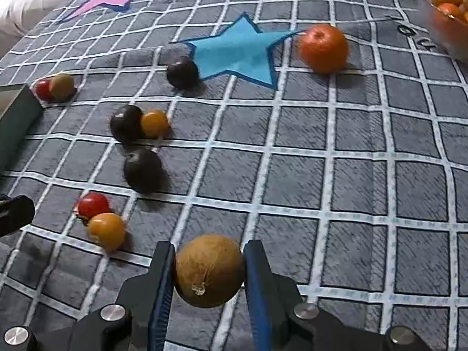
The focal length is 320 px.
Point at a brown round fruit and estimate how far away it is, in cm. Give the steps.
Location: (209, 271)
Edges: (206, 233), (212, 308)
Span in pixels = sqrt((212 - 206)^2 + (308 - 233)^2) = 75 px
Actual span: about 2.6 cm
Distance = focal length * actual span / span in pixels = 320 * 2.6 / 75 = 11.1 cm
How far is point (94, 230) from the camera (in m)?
0.175
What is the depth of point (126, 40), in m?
0.339
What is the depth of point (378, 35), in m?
0.246
